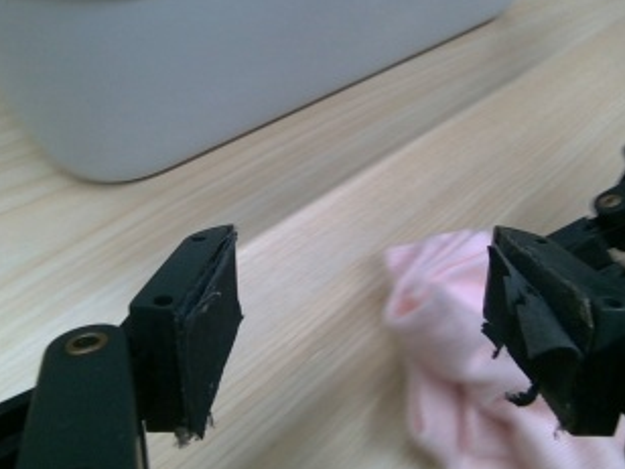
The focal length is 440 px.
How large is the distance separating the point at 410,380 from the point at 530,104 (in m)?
0.177

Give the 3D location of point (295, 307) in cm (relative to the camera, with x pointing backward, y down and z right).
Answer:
(-15.2, 2.5, -0.6)

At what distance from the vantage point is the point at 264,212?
0.172 meters

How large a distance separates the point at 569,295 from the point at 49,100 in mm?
144

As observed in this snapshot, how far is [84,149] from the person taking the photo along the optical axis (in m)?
0.148

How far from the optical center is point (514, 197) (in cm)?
19.8

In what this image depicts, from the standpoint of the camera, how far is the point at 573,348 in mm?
66

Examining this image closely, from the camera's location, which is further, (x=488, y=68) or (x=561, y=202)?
(x=488, y=68)

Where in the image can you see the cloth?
(443, 319)

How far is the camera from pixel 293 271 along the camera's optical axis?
6.29 inches

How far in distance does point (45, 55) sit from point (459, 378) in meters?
0.152

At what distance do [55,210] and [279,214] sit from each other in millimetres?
79

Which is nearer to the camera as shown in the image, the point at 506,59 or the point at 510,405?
the point at 510,405

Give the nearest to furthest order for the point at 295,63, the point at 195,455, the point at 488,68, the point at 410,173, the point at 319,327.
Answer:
1. the point at 195,455
2. the point at 319,327
3. the point at 295,63
4. the point at 410,173
5. the point at 488,68

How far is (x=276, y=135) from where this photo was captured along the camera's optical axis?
19.5 cm

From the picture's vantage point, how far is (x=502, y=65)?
0.841 feet

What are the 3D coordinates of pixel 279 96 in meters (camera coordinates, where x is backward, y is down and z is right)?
(-0.183, -0.057, -0.014)

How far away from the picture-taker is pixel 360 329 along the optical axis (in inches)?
5.96
